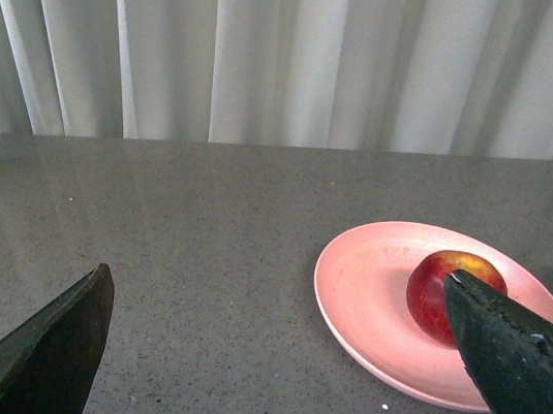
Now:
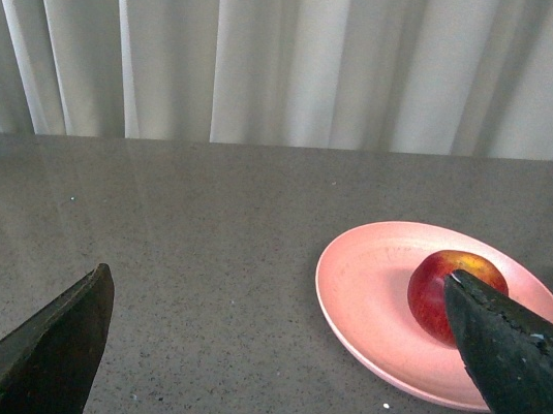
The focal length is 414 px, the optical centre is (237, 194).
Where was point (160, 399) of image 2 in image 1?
[158, 400]
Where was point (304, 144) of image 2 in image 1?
[303, 143]
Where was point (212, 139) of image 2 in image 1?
[211, 139]
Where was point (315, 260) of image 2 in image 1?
[314, 261]
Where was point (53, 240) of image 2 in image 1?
[51, 240]
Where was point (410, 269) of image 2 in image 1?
[409, 270]
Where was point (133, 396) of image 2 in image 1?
[131, 398]
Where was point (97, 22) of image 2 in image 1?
[95, 22]
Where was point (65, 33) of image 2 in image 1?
[63, 33]
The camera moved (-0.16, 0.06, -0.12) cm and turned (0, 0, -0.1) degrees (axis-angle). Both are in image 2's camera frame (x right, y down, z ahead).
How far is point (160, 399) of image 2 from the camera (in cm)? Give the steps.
In image 1: (158, 400)
Lens distortion: small
With the camera's turn undone = (158, 400) rotated by (0, 0, 0.1) degrees = (158, 400)
Parallax in x = 158 − 160 = -2 px, too small to triangulate
Depth ≈ 33.0 cm
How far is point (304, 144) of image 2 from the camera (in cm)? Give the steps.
In image 1: (303, 143)
Lens distortion: small
With the camera's turn undone = (303, 143) rotated by (0, 0, 0.1) degrees = (303, 143)
Parallax in x = 303 − 304 = -1 px, too small to triangulate
Depth ≈ 72.4 cm
